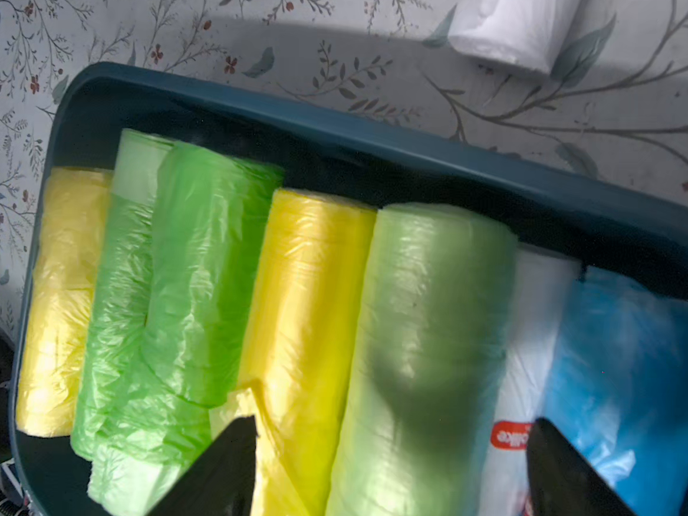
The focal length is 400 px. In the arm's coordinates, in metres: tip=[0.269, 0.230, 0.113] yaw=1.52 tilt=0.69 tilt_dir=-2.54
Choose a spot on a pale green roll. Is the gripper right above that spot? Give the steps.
Pale green roll: at (428, 327)
Going straight down, the gripper lands at: (423, 416)
Gap right in the image ~ 0.002 m
Gap up in the image ~ 0.022 m
Image right, in the arm's axes = (cos(yaw), sin(yaw)) = (cos(1.52), sin(1.52)) = (0.051, 0.999)
Image up, in the arm's axes = (-sin(yaw), cos(yaw)) = (-0.999, 0.051)
Move = gap right * image right + gap up * image up = 0.002 * (0.051, 0.999) + 0.022 * (-0.999, 0.051) = (-0.022, 0.003) m
Target = tip + move = (0.269, 0.230) + (-0.022, 0.003) = (0.247, 0.233) m
Distance to move = sqrt((-0.022)**2 + 0.003**2) = 0.022 m
Lined up (within 0.02 m)? 0.022 >= 0.02, so no
